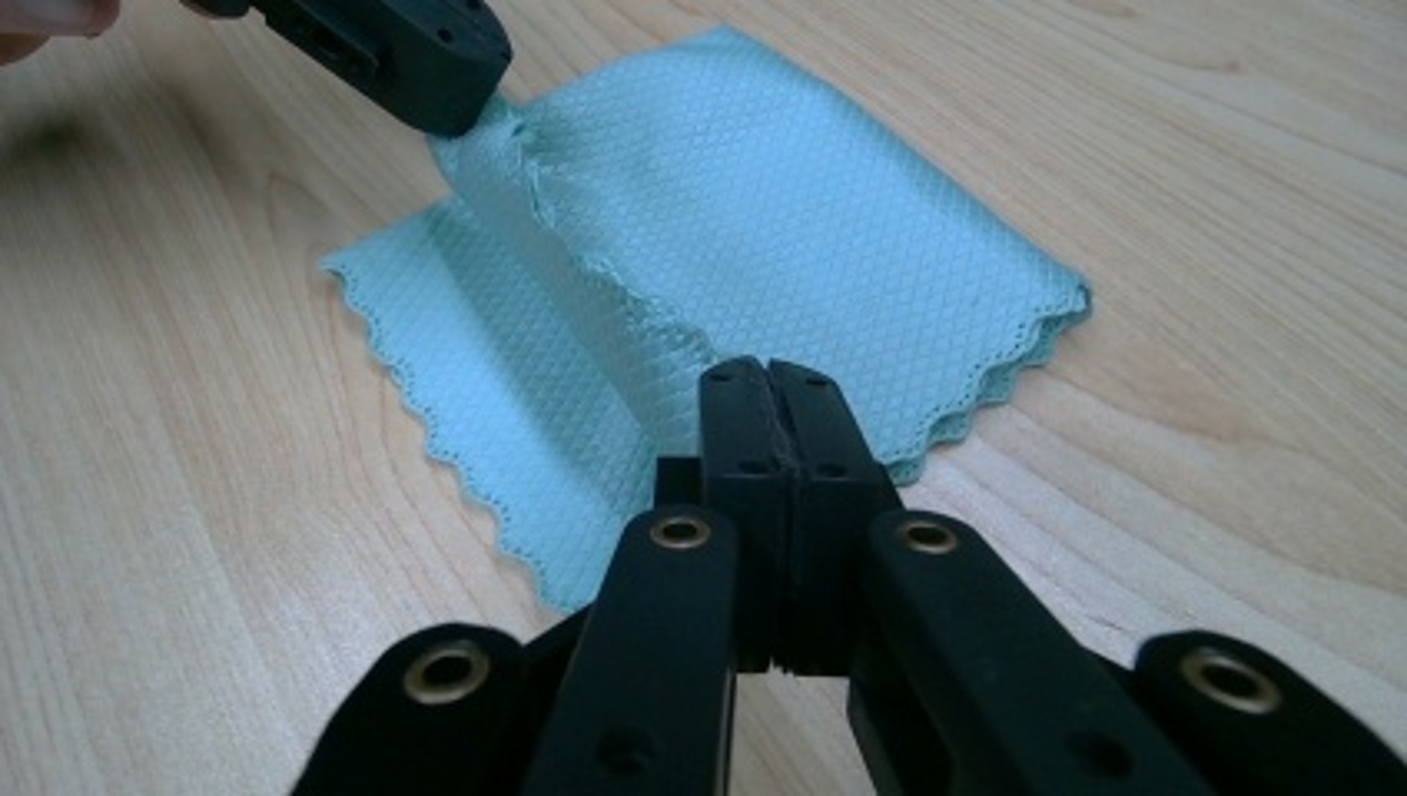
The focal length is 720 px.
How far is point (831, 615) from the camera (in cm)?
7.9
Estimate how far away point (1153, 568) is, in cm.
12.9
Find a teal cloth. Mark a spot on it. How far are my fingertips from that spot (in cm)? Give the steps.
Where the fingertips would meet: pixel (758, 453), depth ≈ 11.2 cm
Teal cloth: pixel (691, 220), depth ≈ 16.6 cm
Ahead = object depth - fingertip depth = 16.6 - 11.2 = 5.4 cm
Right of the fingertips ≈ -1.1 cm
Down from the fingertips ≈ -5.0 cm
Distance = sqrt(ahead^2 + right^2 + down^2) = sqrt(5.4^2 + (-1.1)^2 + (-5.0)^2) = 7.4 cm
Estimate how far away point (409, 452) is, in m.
0.148
